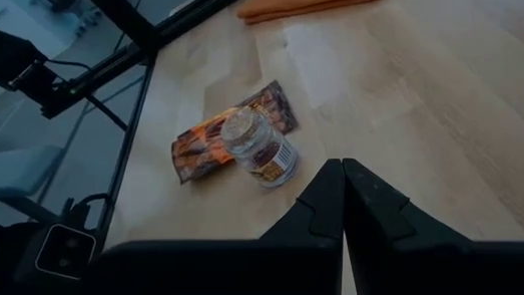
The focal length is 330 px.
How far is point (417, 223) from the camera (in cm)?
6.4
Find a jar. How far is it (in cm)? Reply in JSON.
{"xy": [262, 151], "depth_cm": 24.1}
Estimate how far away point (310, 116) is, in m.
0.301
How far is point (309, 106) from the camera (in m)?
0.311
